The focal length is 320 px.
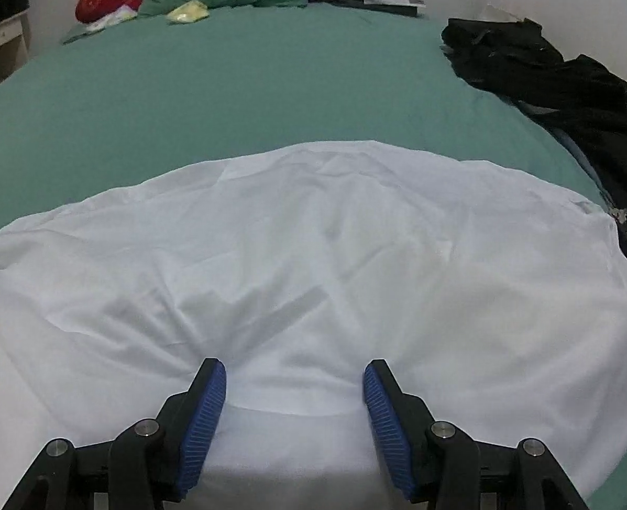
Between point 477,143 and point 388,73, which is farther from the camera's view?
point 388,73

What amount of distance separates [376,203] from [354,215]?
0.63 inches

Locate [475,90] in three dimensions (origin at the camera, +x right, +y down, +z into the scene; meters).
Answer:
(0.234, -0.240, 0.380)

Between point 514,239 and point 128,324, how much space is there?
205mm

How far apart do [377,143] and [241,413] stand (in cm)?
19.1

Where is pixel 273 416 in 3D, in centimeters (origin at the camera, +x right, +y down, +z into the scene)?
(-1.3, 5.5, 10.0)

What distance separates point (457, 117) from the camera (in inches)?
11.46

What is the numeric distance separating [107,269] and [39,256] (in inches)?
2.17

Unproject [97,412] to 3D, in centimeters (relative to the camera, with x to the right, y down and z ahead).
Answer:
(-7.7, 5.5, 8.7)

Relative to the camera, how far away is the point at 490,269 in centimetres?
14.3

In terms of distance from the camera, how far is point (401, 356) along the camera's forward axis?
0.118 metres

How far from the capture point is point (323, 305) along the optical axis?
127 millimetres

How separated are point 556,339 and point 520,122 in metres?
0.334

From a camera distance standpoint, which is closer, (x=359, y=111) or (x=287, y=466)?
(x=287, y=466)

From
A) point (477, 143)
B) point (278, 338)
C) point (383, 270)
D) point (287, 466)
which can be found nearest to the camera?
point (287, 466)

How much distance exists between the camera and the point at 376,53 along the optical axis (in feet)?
1.412

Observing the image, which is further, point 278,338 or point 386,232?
point 386,232

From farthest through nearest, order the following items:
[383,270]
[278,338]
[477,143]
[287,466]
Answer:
1. [477,143]
2. [383,270]
3. [278,338]
4. [287,466]

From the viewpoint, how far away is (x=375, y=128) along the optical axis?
9.58 inches

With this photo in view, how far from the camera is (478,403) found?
10.6 cm

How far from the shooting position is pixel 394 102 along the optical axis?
11.36 inches

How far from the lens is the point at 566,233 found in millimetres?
177

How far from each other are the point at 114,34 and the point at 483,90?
3.003 ft
